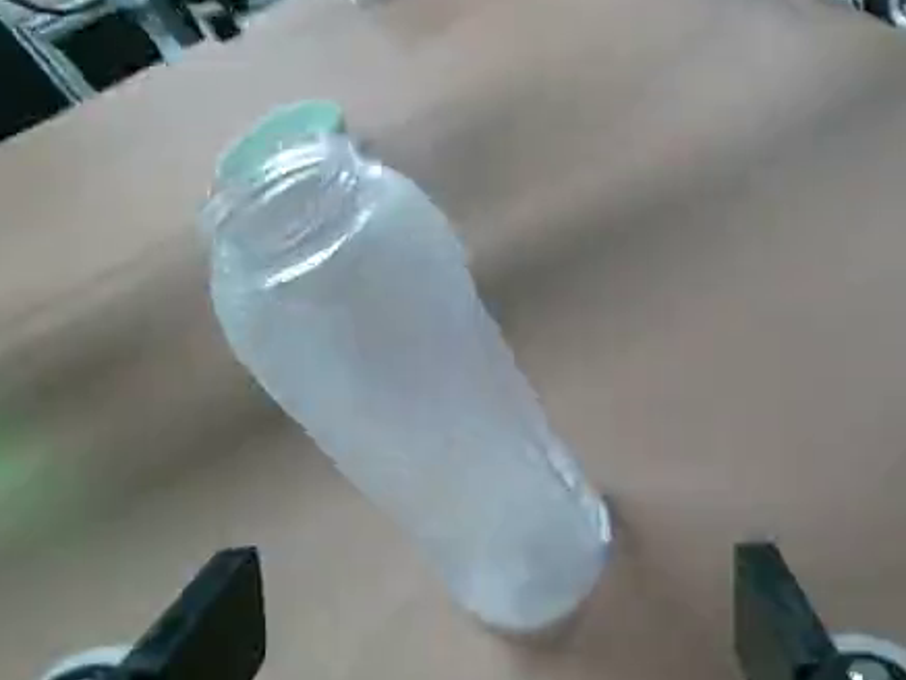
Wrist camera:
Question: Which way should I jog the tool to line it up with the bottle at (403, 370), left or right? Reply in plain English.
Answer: With the gripper as reference, the bottle at (403, 370) sits to the left.

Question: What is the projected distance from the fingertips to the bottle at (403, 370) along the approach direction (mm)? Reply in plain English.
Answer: In the pointing direction, the distance still to close between the jaws and the bottle at (403, 370) is 117 mm.

